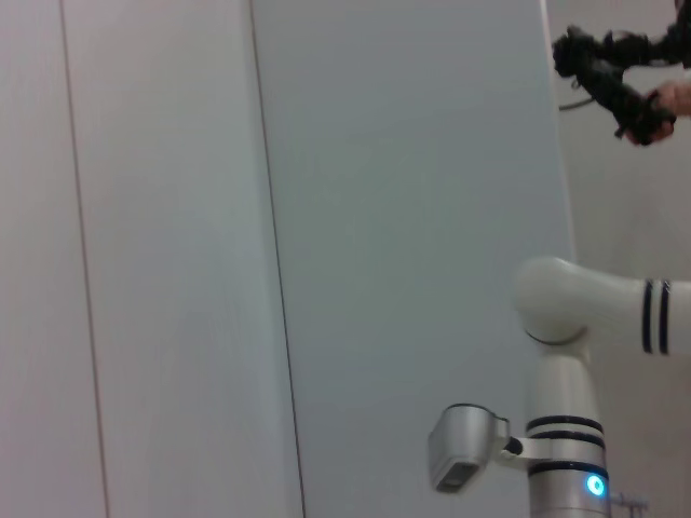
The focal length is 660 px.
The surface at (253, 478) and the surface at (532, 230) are 0.451 m apart.
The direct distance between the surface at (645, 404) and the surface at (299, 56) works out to 1.260 m.
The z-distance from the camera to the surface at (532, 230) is 0.807 m.
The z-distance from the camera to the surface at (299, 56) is 0.881 m.
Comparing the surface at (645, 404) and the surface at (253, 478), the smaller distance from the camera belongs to the surface at (253, 478).
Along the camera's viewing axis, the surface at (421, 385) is 0.855 m out.
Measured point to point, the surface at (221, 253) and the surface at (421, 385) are 0.311 m apart.
